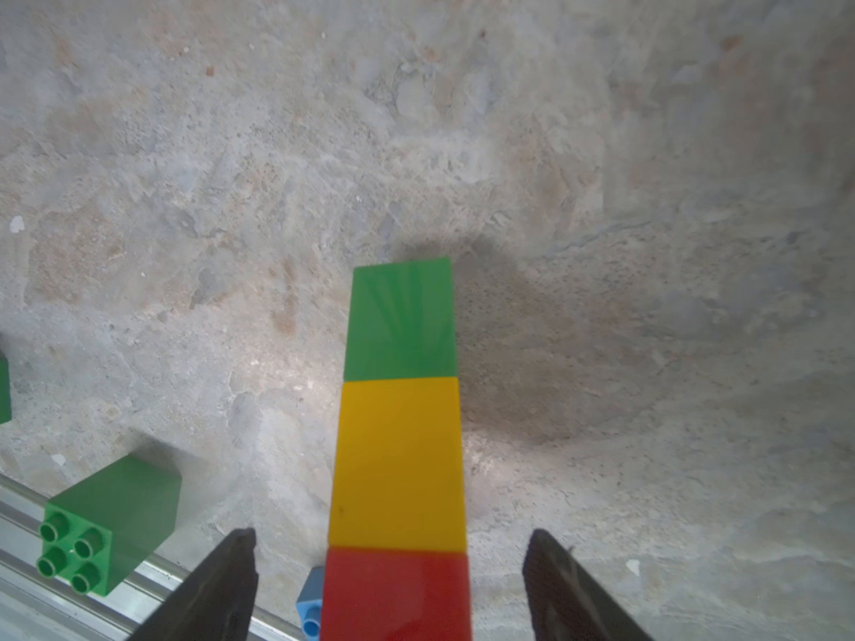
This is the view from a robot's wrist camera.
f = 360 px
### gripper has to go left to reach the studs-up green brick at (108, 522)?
Yes.

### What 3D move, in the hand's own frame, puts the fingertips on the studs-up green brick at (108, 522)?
Left 4.5 inches, then down 1.6 inches, then forward 1.4 inches.

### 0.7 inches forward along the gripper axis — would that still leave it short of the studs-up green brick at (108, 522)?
Yes.

